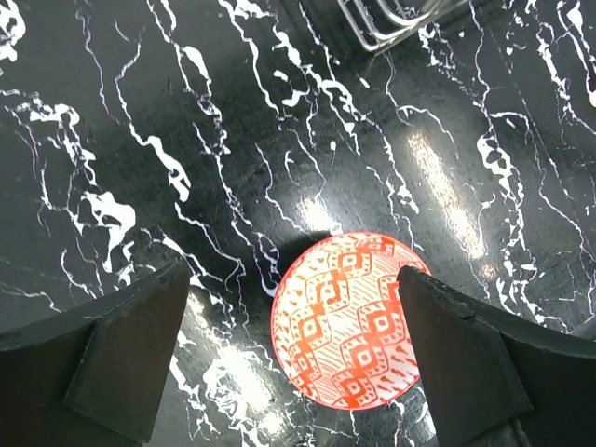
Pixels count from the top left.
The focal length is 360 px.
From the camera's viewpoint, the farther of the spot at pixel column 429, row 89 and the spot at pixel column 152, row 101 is the spot at pixel column 429, row 89.
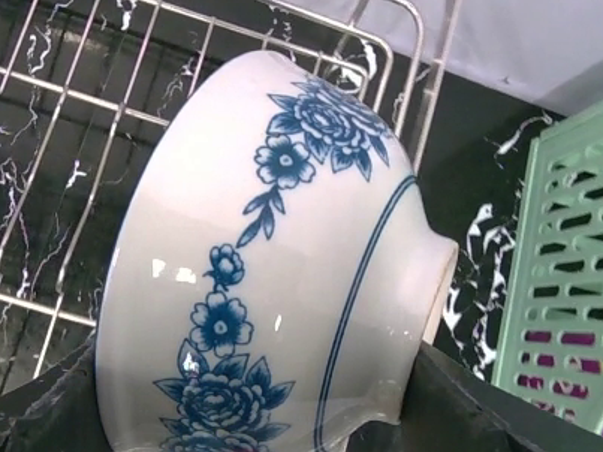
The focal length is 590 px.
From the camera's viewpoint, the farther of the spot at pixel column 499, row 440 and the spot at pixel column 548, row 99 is the spot at pixel column 548, row 99.
